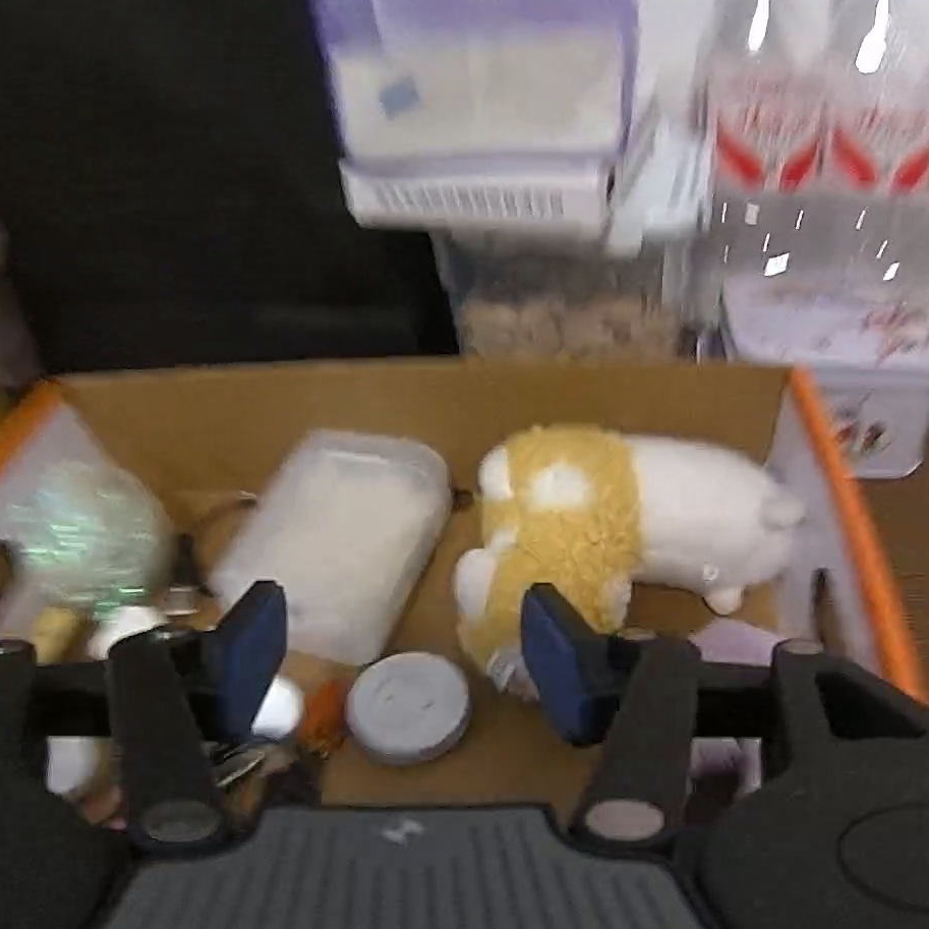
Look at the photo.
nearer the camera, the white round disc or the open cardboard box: white round disc
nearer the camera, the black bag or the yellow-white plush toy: yellow-white plush toy
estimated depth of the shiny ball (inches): 10.6
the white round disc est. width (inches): 1.6
